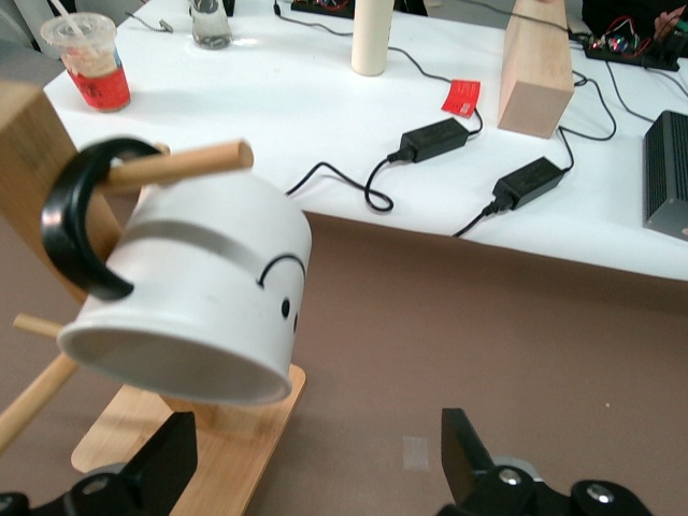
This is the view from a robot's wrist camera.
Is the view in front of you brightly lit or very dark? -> Brightly lit
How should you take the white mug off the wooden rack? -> Grip it firmly and slide its handle off the end of the peg without tipping the rack.
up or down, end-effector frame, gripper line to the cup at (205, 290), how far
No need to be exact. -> up: 53 mm
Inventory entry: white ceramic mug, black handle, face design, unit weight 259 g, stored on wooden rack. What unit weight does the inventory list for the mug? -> 259 g
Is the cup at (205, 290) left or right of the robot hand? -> left
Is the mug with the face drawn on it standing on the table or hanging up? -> It is hanging by its handle from a wooden peg.
